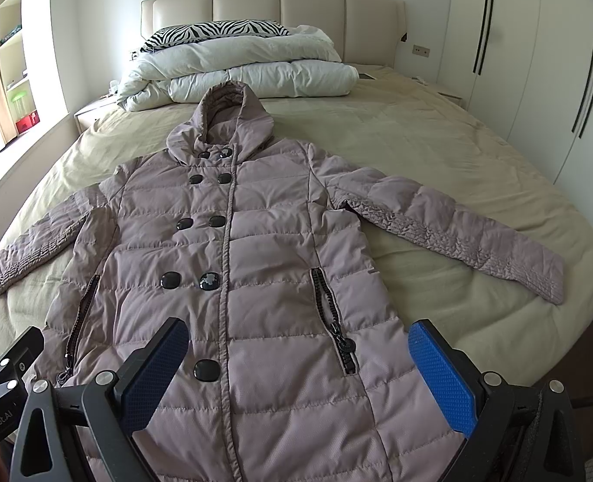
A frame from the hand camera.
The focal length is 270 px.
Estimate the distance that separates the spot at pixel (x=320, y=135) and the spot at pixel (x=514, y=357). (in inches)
25.3
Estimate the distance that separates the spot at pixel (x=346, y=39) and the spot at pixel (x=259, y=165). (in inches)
65.9
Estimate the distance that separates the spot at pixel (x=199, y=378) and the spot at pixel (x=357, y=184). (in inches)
15.0
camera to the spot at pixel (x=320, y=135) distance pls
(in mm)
659
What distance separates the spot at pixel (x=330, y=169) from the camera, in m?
0.497
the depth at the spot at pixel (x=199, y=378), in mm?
220
